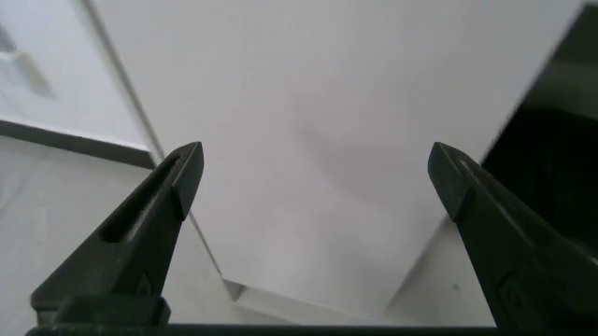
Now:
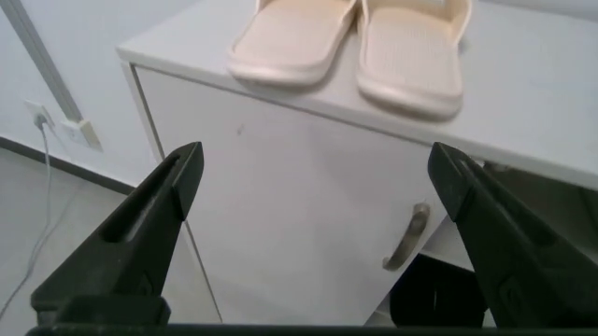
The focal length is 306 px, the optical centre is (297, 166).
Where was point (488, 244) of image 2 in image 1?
on the gripper
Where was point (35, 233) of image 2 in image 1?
out of view
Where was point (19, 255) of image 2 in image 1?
out of view
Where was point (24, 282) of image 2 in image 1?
out of view
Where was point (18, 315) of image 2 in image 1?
out of view
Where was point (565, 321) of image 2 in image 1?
on the gripper
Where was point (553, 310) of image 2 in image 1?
on the gripper
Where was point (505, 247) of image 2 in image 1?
on the gripper
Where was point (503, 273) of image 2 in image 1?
on the gripper
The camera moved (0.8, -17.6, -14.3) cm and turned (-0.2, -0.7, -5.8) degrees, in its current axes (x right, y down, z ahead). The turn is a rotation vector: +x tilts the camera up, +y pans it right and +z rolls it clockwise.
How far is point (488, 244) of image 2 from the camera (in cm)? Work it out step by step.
Same point in image 1: it moves with the camera, so can't triangulate
Depth by eye: about 8.7 cm
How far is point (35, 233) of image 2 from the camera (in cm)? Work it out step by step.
Same point in image 1: out of view, so can't triangulate
Depth by eye: about 89.0 cm
